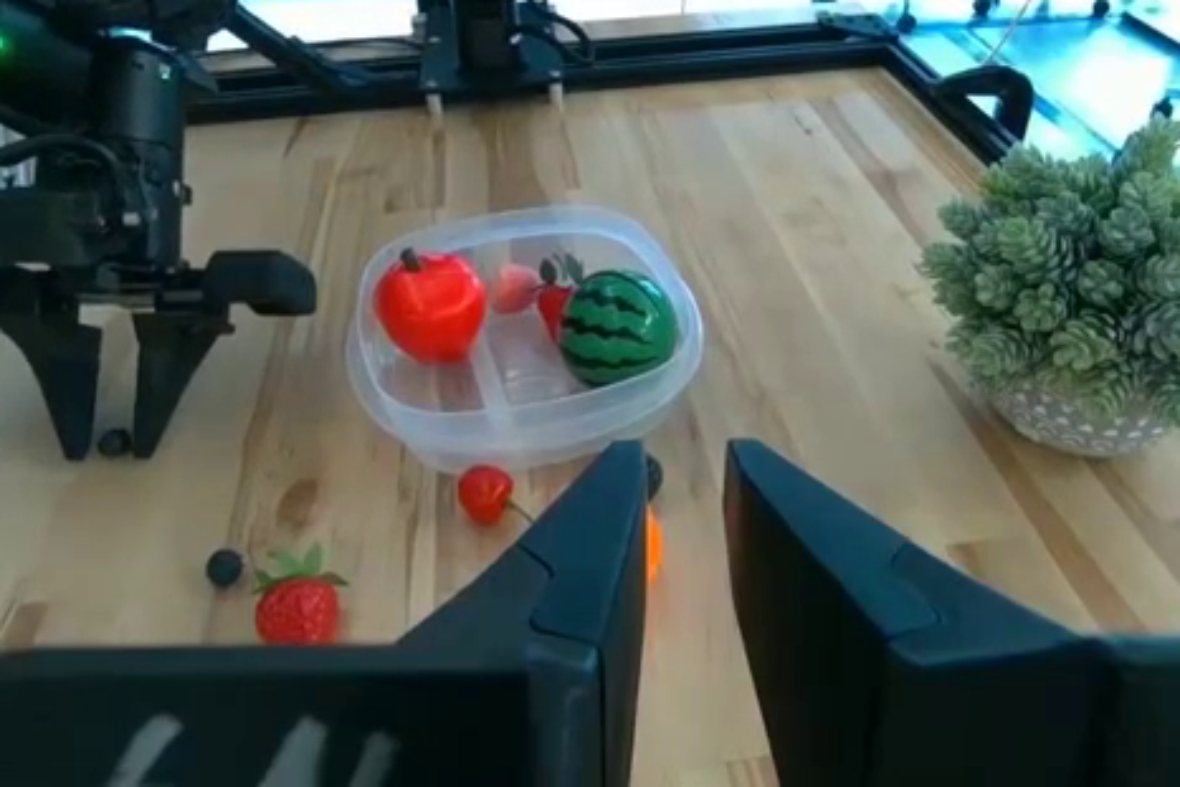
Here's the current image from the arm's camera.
From where this photo was taken, how far away is the striped green ball @ (619, 325)?
1: 707 mm 2: 395 mm
Answer: 2: 395 mm
In this image, is the red ball @ (431, 304) narrower than 30 mm?
1: Yes 2: No
Answer: 2: No
Could you tell me the width of the striped green ball @ (619, 325)?
1: 58 mm 2: 29 mm
Answer: 1: 58 mm
The red ball @ (431, 304) vs the strawberry @ (297, 611), which is nearer the lens?
1: the red ball 2: the strawberry
Answer: 2: the strawberry
